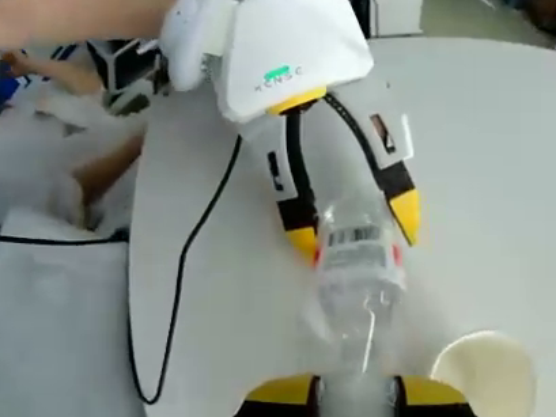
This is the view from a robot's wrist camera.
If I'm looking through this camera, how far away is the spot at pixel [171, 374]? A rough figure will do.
22 cm
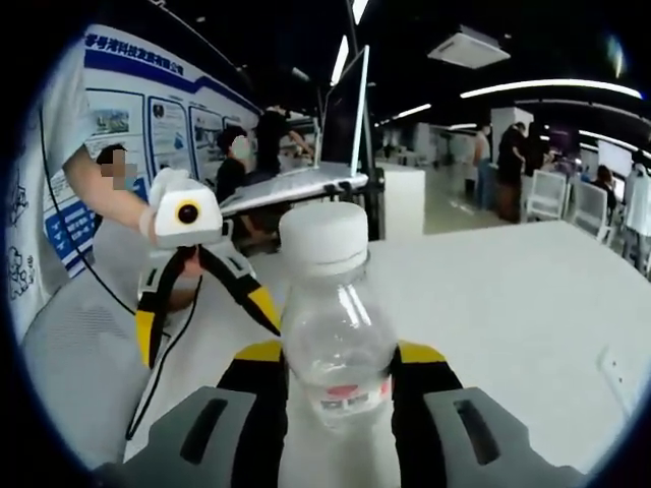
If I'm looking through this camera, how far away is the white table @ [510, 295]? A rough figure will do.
25 cm
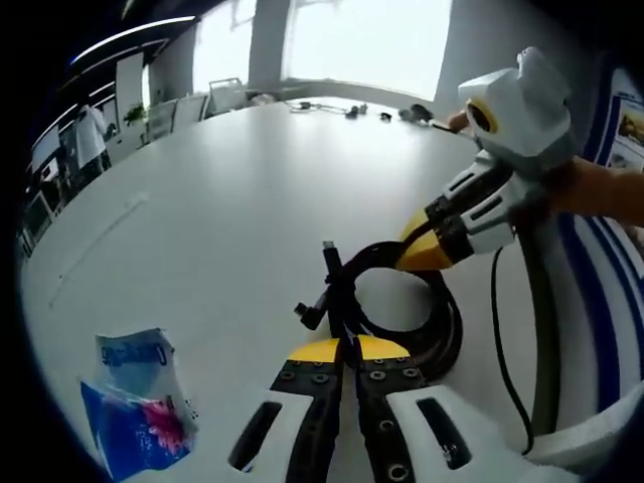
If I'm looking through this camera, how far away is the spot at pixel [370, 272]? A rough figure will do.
19 cm
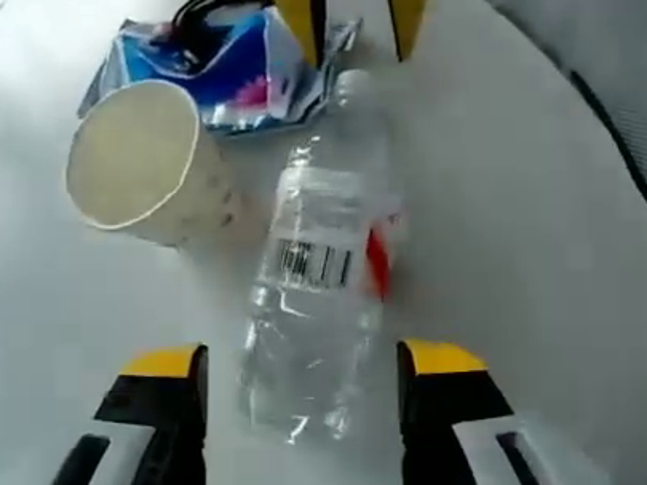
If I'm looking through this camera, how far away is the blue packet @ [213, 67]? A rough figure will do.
18 cm
